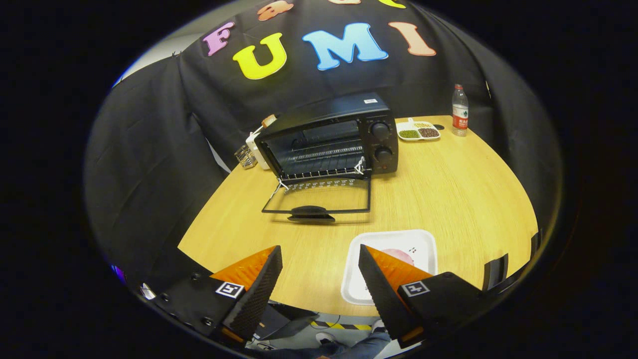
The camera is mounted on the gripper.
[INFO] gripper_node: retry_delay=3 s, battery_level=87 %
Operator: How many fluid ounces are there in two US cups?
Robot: Two US cups contain 16 US fluid ounces.
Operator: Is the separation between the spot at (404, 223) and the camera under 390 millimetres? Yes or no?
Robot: Yes
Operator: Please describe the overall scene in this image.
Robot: A light wooden table holds a black toaster oven with its door lowered, a white tray near the gripper, a sectioned white dish and a plastic bottle. Dark fabric hangs behind the table, decorated with large colourful letters. Two gripper fingers with orange and black parts extend into the foreground.
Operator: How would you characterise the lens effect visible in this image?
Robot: Strong fisheye distortion with dark edges.
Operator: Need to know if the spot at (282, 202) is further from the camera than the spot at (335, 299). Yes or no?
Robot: Yes
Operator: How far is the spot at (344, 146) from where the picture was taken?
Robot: About 479 millimetres
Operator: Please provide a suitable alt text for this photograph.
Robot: A fisheye view shows a black toaster oven with its door open on a wooden table, with gripper fingers in the foreground.
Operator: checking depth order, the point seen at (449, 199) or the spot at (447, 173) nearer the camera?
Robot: The point seen at (449, 199)
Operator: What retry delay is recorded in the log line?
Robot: The recorded retry delay is 3 s.
